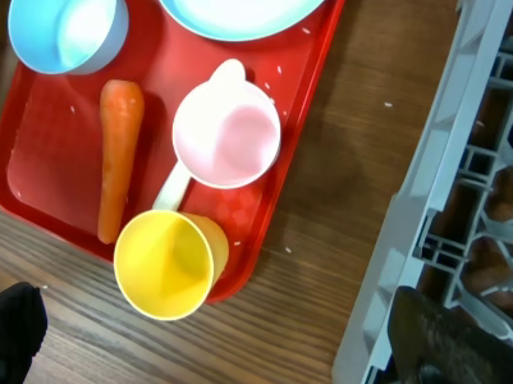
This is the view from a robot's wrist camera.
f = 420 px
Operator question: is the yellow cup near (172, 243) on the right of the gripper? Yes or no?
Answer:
No
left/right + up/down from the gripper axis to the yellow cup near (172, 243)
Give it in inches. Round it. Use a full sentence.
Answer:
To center the yellow cup near (172, 243) on the tool axis, the gripper moves 1 inch left and 6 inches down.
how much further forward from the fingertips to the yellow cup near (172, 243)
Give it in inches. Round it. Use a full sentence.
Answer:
Along where the gripper points, the separation between its tips and the yellow cup near (172, 243) is 9 inches.
